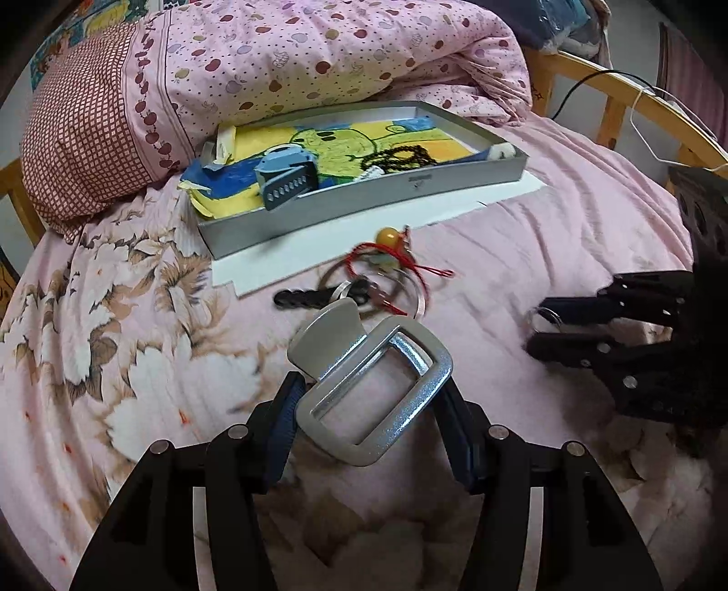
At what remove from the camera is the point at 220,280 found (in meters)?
0.182

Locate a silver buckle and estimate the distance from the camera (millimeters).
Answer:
(373, 387), 107 millimeters

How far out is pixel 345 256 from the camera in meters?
0.193

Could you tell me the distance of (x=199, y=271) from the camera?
188 millimetres

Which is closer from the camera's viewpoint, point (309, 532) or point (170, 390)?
point (309, 532)

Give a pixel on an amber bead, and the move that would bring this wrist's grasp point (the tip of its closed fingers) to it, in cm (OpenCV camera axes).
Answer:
(387,237), offset (1.5, -8.0, 4.9)

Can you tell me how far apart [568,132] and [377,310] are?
0.589 m

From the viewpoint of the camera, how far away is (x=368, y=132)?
0.345 m

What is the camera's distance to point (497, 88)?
1.200ft

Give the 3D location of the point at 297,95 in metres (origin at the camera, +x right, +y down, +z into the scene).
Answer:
(-0.093, -0.286, 0.292)

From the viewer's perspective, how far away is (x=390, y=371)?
110 mm

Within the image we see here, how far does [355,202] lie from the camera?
0.216 m

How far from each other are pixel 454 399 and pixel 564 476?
0.161ft

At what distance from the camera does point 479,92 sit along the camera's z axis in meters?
0.396

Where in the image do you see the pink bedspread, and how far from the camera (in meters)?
[523, 255], 0.193 meters

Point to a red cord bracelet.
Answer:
[404, 263]

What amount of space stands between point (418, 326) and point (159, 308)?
0.175 metres

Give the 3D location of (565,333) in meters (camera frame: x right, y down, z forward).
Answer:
(0.113, 0.015, 0.128)

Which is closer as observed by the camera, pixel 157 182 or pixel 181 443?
pixel 181 443

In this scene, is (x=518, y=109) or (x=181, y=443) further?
(x=518, y=109)

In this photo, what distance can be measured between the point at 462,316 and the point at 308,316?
90mm
